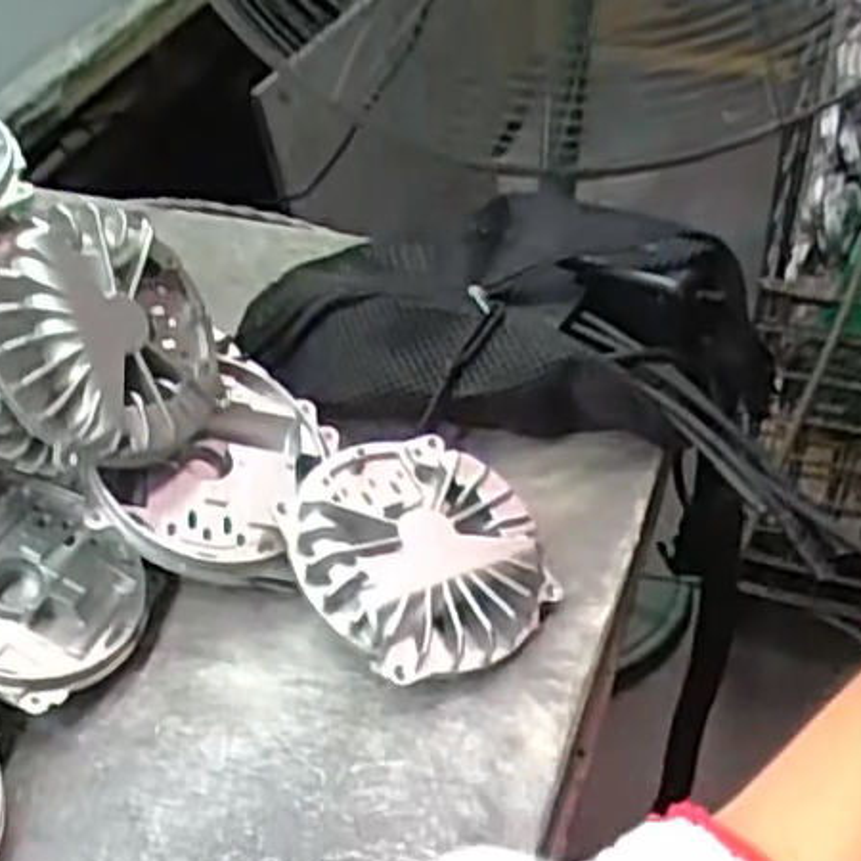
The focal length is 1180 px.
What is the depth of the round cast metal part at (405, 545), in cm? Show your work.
Edge pixels: (322, 459), (517, 651)
Physical size ≈ 11.5 cm
Size in pixels = √((517 - 322)² + (651 - 459)²) = 274 px
Depth = focal length · physical size / size in pixels = 1180 · 11.5 / 274 = 49.5 cm
